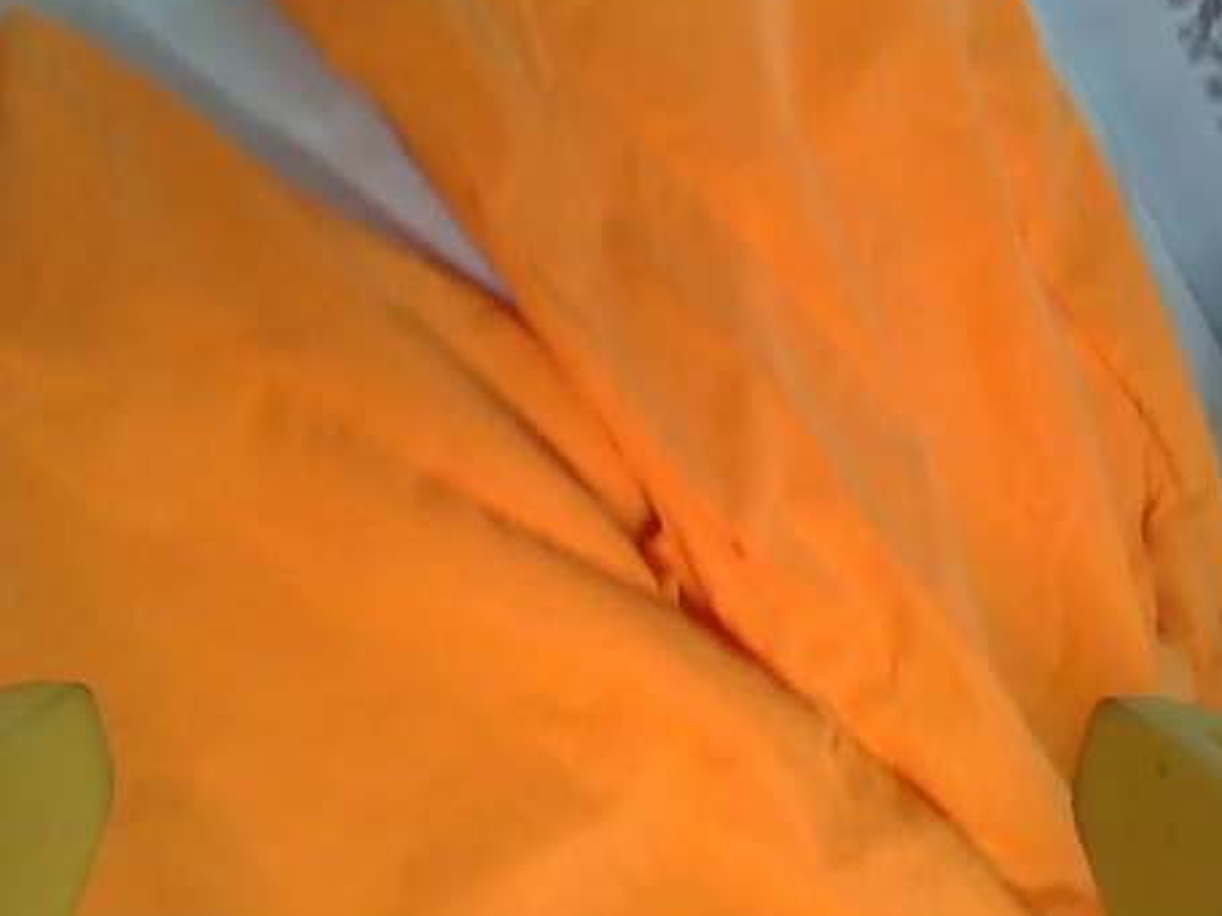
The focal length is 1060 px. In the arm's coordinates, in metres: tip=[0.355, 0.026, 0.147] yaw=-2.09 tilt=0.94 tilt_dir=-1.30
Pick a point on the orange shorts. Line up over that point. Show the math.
Orange shorts: at (629, 380)
Going straight down, the gripper lands at: (91, 629)
Gap right in the picture ≈ 0.117 m
Gap up in the picture ≈ 0.054 m
Picture right, in the arm's axes = (cos(yaw), sin(yaw)) = (cos(-2.09), sin(-2.09)) = (-0.496, -0.868)
Picture up, in the arm's axes = (-sin(yaw), cos(yaw)) = (0.868, -0.496)
Move = gap right × picture right + gap up × picture up = 0.117 × (-0.496, -0.868) + 0.054 × (0.868, -0.496) = (-0.011, -0.128) m
Goal = tip + move = (0.355, 0.026) + (-0.011, -0.128) = (0.344, -0.102) m
Distance to move = √((-0.011)² + (-0.128)²) = 0.128 m
Lined up before the move (within 0.02 m)? 0.128 ≥ 0.02, so no
